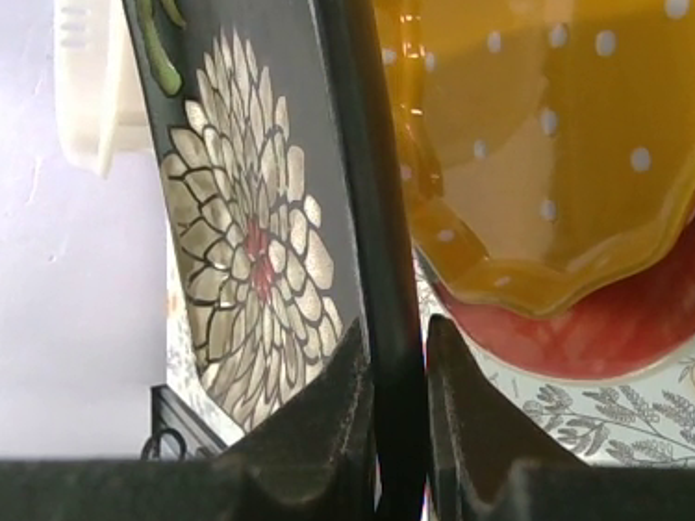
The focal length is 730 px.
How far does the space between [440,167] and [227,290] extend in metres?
0.104

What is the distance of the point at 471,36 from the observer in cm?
27.7

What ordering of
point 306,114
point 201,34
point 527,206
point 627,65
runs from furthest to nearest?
point 527,206 → point 201,34 → point 627,65 → point 306,114

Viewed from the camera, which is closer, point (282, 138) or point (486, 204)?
point (282, 138)

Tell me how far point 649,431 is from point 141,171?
2.621ft

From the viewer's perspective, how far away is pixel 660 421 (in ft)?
0.778

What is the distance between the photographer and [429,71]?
11.99 inches

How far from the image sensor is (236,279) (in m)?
0.254

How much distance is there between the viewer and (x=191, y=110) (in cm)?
26.0

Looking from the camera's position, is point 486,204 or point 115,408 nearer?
point 486,204

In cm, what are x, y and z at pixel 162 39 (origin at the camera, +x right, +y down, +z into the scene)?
(-6.6, -7.9, 26.4)

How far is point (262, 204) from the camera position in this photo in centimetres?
21.4

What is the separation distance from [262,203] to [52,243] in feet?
2.512

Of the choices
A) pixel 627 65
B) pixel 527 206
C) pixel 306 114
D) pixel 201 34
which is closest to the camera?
pixel 306 114

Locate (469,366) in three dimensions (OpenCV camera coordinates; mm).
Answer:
(19, 16, 113)

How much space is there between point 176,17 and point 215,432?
0.549 meters

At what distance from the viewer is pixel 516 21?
0.253 meters

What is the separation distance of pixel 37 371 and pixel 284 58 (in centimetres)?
84.4

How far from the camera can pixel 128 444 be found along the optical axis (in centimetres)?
96.9

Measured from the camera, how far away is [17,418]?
0.912m

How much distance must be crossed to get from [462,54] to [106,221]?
72.9cm

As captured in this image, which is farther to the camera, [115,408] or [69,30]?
[115,408]

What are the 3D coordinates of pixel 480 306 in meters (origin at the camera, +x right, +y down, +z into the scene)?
(0.052, 0.018, 0.279)
